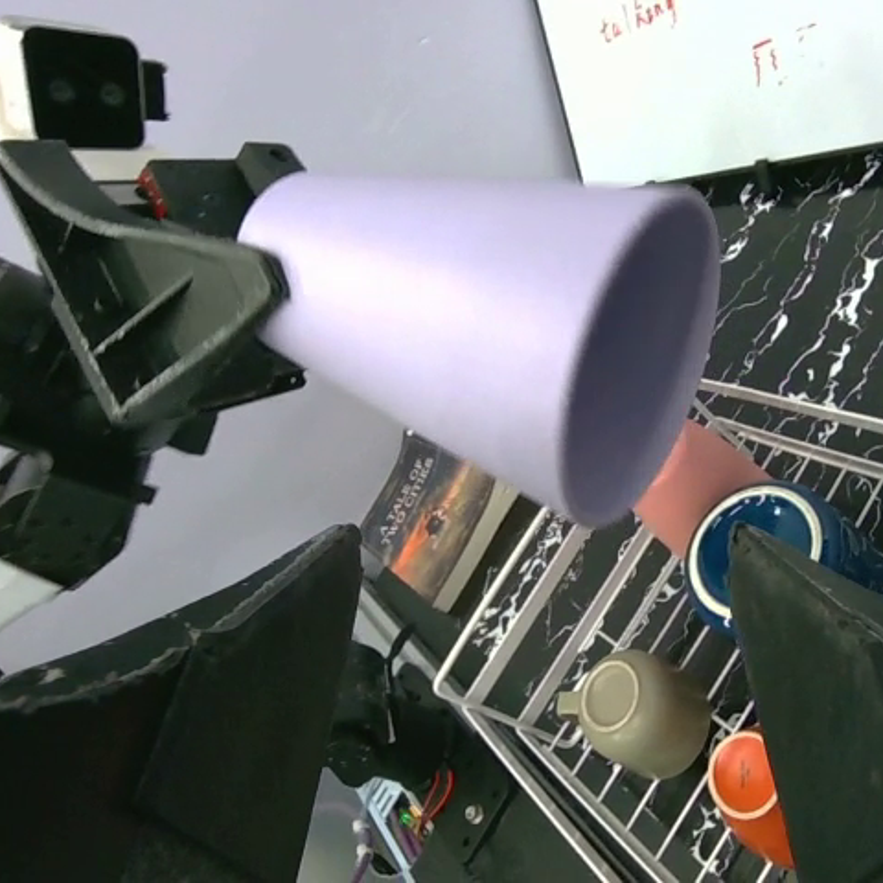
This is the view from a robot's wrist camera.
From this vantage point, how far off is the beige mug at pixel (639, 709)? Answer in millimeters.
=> 384 mm.
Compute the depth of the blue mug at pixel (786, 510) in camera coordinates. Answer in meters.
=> 0.347 m.
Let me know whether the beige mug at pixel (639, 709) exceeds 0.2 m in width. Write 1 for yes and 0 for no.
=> 0
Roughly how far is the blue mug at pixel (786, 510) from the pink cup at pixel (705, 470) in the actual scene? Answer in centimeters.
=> 5.7 cm.
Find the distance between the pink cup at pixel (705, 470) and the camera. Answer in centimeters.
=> 39.1 cm.
